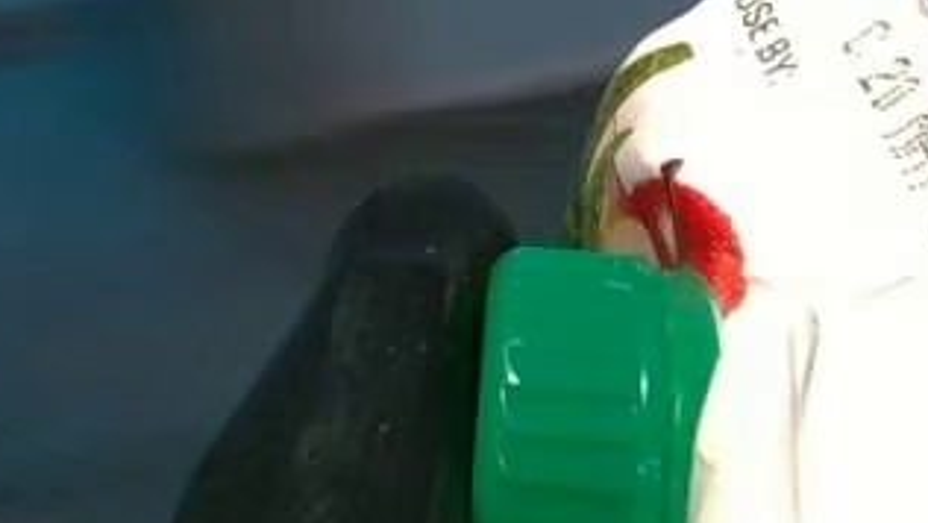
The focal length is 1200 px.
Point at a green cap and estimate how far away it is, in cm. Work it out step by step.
Location: (580, 483)
Edge pixels: (475, 481), (689, 515)
Apparent size = √((689 − 475)² + (515 − 481)²) = 217 px
Physical size ≈ 1.2 cm
Depth = focal length × physical size / apparent size = 1200 × 1.2 / 217 = 6.6 cm
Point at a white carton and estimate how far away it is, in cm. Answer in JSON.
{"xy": [917, 412], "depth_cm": 6.4}
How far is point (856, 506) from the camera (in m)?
0.062
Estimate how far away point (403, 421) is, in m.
0.063
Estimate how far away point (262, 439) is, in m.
0.063
